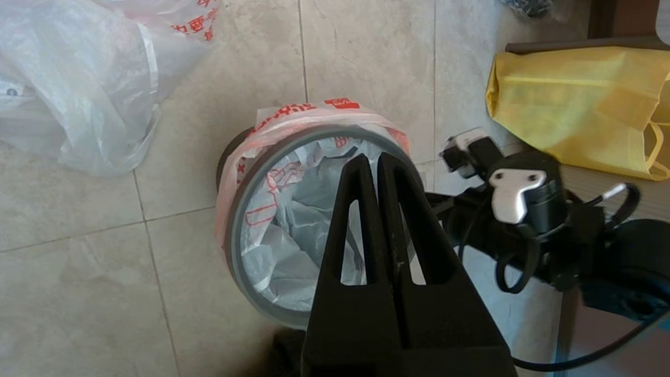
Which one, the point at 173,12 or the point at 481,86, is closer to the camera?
the point at 173,12

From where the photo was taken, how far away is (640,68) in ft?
2.066

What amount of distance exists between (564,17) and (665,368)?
976mm

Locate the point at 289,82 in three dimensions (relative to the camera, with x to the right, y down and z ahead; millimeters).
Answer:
(-82, -193, 702)

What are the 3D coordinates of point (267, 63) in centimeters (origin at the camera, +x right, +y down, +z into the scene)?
(-11.8, -21.9, 67.7)

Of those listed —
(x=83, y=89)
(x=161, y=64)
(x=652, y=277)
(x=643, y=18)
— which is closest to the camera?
(x=652, y=277)

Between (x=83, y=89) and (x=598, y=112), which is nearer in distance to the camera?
(x=83, y=89)

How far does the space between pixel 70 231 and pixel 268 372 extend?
1.545 ft

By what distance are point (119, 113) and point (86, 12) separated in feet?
0.396

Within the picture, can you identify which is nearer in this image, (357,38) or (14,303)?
(14,303)

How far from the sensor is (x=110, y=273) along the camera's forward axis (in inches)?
25.29

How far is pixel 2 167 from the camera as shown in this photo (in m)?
0.546

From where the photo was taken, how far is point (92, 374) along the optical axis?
0.666 metres

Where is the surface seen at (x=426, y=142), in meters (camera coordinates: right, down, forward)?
(0.204, -0.104, 0.861)

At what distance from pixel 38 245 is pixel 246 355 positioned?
0.420m

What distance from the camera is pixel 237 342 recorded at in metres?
0.774

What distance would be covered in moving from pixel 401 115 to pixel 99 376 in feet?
2.423

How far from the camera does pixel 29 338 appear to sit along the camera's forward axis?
61.2 cm

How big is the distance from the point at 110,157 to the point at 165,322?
1.135ft

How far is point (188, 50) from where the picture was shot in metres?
0.546

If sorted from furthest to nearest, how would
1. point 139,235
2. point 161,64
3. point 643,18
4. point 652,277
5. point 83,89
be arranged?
point 643,18, point 139,235, point 161,64, point 83,89, point 652,277

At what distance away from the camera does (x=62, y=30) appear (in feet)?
1.429

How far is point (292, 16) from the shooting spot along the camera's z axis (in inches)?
26.71
